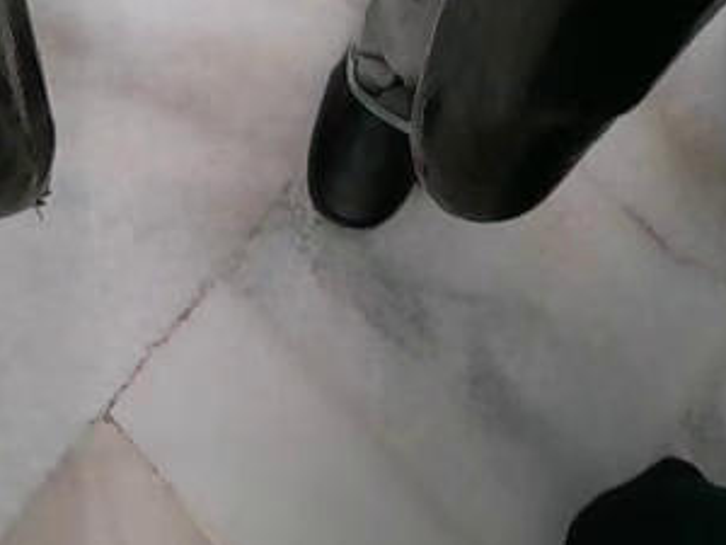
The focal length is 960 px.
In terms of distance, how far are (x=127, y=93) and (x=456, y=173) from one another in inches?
19.73

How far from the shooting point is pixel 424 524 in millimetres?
574

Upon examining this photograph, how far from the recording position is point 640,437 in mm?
592

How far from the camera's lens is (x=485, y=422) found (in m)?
0.582

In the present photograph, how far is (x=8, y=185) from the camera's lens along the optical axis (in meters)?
0.087

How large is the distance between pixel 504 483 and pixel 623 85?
0.520 metres

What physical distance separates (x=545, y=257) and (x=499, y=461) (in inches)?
4.84

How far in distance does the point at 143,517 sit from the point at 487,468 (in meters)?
0.204

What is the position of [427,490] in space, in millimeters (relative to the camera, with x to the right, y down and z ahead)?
(36, 127, 575)

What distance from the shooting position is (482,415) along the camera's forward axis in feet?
1.911

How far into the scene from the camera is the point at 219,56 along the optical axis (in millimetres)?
576

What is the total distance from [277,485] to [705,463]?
0.249m

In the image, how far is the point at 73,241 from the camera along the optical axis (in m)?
0.562

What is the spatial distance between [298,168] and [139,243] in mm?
106

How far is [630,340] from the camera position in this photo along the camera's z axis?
0.596m

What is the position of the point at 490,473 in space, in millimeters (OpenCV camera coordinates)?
(72, 117, 580)

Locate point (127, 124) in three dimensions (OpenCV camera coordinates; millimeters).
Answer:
(-143, -89, 568)

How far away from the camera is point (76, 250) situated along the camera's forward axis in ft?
1.844
